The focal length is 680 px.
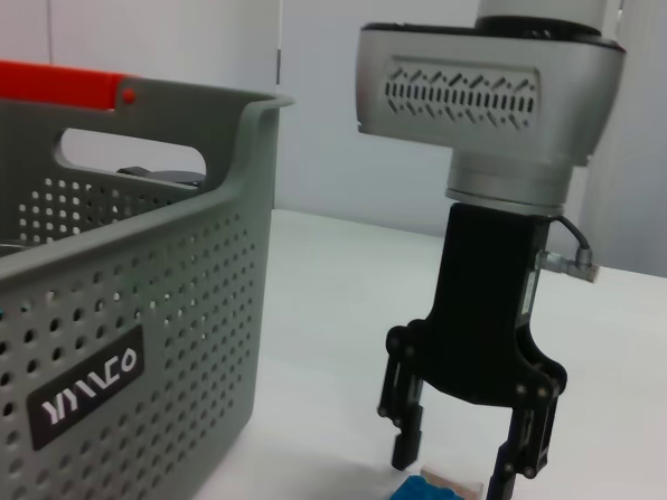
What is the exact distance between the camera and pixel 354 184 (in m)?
0.89

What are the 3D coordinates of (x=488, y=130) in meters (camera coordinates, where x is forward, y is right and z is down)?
(0.264, 0.060, -0.046)

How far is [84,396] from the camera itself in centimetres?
23.8

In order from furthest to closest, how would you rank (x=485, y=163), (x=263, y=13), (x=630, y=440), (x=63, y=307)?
(x=263, y=13)
(x=630, y=440)
(x=485, y=163)
(x=63, y=307)

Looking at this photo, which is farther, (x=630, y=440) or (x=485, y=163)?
(x=630, y=440)

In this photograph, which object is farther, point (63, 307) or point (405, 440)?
point (405, 440)

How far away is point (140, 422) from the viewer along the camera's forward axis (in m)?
0.27

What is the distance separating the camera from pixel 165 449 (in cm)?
29.6

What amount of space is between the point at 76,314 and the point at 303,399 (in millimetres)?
230

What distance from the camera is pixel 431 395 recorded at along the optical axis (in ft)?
1.50

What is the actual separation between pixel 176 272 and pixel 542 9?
0.577 ft

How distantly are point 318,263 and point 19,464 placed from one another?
495 mm

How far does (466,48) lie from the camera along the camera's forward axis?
0.858ft

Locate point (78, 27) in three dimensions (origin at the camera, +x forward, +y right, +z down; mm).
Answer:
(551, -204, -179)

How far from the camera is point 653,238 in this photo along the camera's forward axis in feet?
2.63

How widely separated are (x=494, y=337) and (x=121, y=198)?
26.1cm

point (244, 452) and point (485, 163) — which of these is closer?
point (485, 163)

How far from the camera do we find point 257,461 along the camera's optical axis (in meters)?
0.37

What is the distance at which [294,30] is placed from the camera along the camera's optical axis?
0.85 metres

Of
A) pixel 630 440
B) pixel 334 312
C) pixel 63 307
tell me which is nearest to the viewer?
pixel 63 307

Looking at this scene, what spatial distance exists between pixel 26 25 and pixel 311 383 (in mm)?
333

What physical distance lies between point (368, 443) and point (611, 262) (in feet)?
1.75

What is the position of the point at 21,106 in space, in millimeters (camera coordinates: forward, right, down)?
(443, -201, -92)
